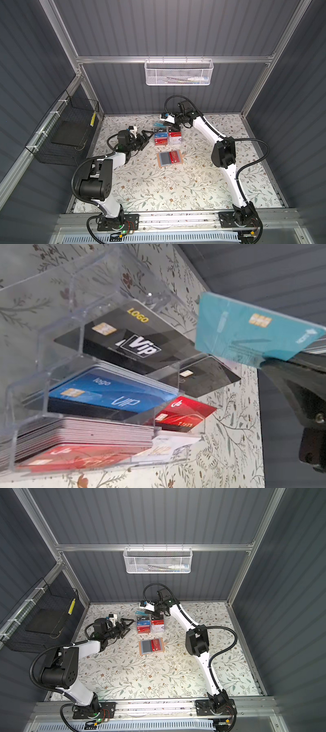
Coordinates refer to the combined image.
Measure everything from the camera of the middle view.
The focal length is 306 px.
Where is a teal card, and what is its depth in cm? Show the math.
Location: (250, 330)
Edges: (197, 319), (301, 350)
Size in the image = sqrt((301 - 197)^2 + (350 - 319)^2) = 109 px
Actual size ≈ 5.5 cm
Depth = focal length * actual size / size in the image = 306 * 5.5 / 109 = 15.4 cm
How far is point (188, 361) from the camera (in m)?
0.237
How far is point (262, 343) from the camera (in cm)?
15.8
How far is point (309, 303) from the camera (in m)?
0.669
